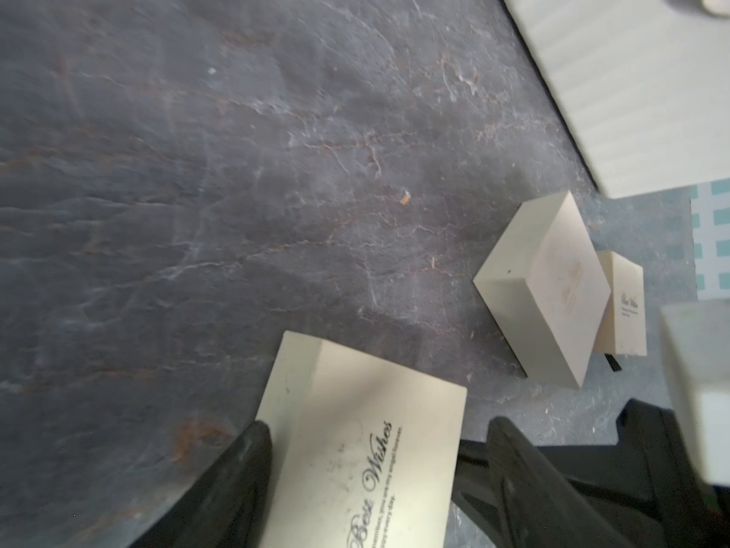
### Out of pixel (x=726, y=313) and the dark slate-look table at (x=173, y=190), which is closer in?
Pixel (x=726, y=313) is closer.

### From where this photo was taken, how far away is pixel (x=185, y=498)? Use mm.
Looks like 70 mm.

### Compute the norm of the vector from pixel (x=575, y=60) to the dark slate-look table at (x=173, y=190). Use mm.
Approximately 302 mm.

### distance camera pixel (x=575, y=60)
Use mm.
It's 237 mm away.

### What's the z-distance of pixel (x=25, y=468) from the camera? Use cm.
About 9.1 cm from the camera.

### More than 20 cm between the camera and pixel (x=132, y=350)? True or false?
False

